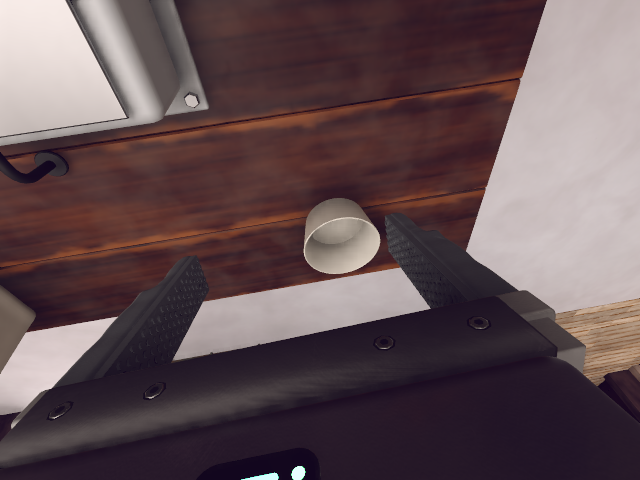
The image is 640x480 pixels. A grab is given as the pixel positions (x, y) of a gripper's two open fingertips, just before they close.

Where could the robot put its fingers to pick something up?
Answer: [[348, 222], [361, 188]]

